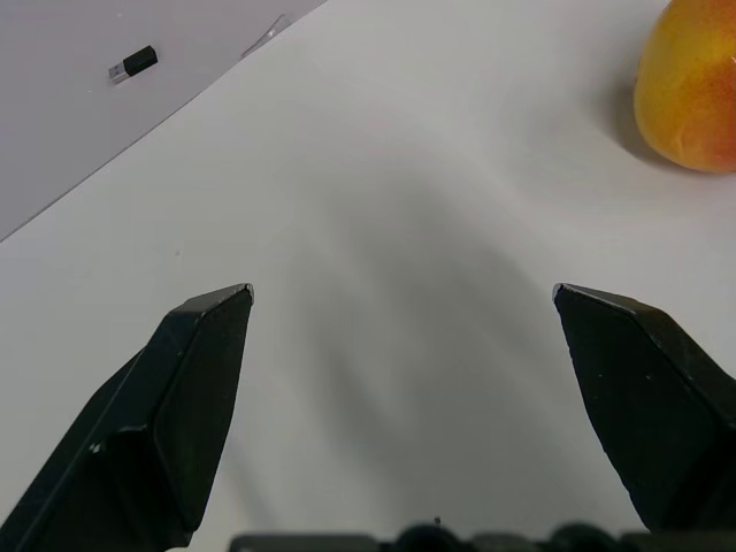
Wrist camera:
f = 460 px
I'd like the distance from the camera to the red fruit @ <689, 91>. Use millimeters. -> 153 millimeters
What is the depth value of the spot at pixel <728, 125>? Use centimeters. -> 15.4 centimeters
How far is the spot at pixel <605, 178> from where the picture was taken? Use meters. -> 0.190 meters
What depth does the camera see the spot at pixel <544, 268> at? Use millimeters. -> 182 millimeters
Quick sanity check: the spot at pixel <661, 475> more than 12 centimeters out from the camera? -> No
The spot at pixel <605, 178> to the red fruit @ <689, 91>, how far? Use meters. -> 0.044 meters
